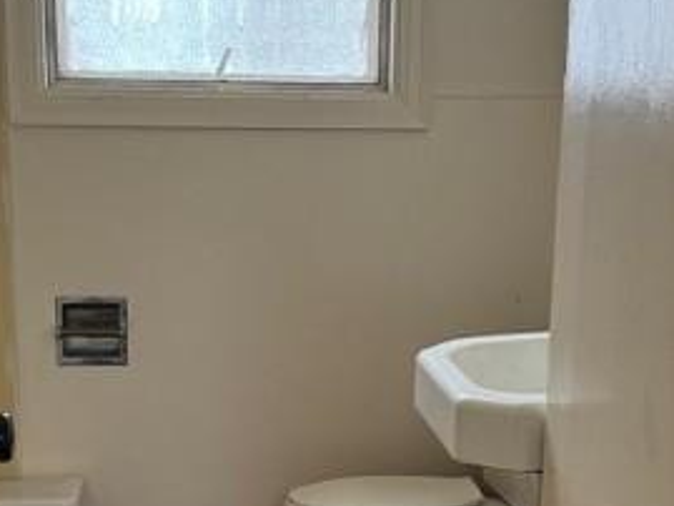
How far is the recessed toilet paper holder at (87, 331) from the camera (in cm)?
302.9
